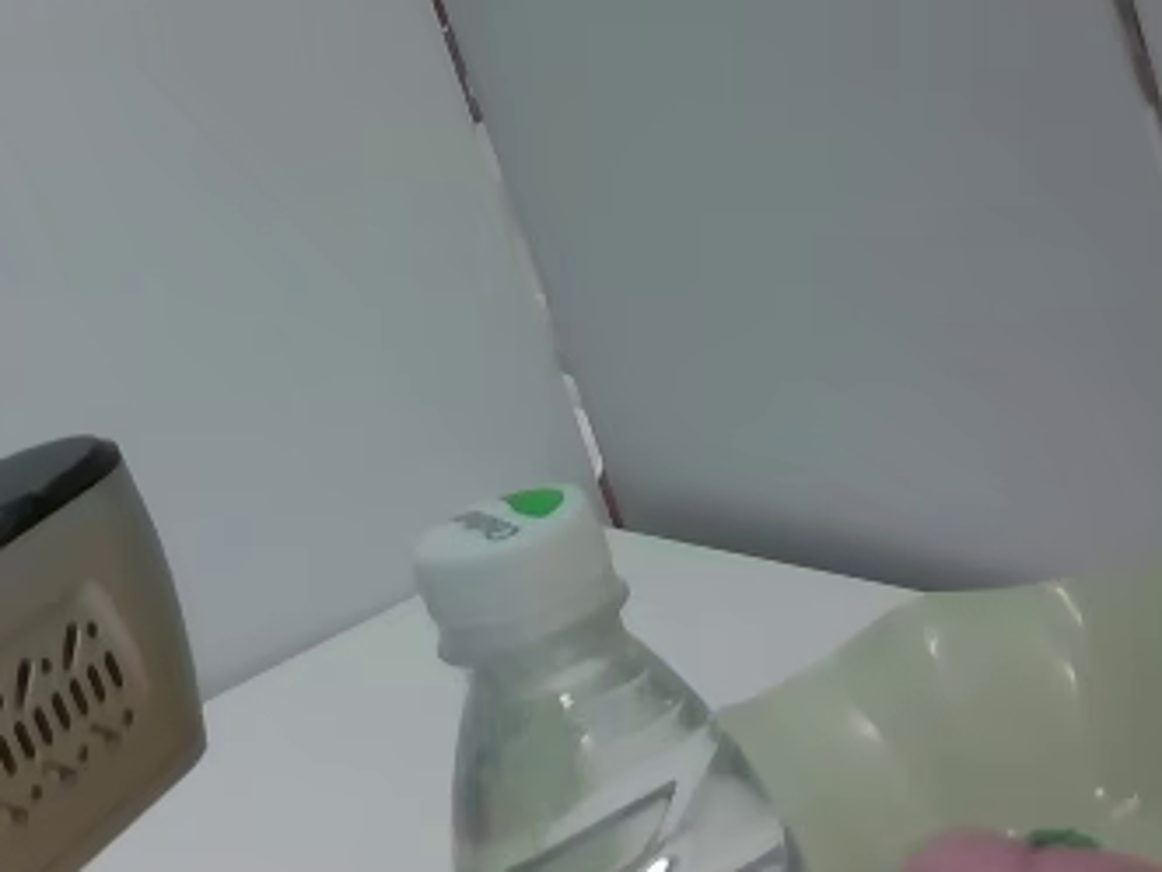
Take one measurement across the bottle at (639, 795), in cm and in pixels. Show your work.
Actual span ~ 5.3 cm
Edge pixels: (452, 842), (755, 767)
Span in pixels = sqrt((755 - 452)**2 + (842 - 767)**2) = 312 px
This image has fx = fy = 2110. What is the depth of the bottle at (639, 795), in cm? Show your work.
Distance from the camera = focal length * actual span / span in pixels = 2110 * 5.3 / 312 = 35.8 cm
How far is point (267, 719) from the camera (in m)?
0.837
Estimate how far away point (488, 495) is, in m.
0.945
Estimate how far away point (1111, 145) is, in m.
0.594
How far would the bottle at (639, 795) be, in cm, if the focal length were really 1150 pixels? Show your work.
Distance from the camera = focal length * actual span / span in pixels = 1150 * 5.3 / 312 = 19.5 cm
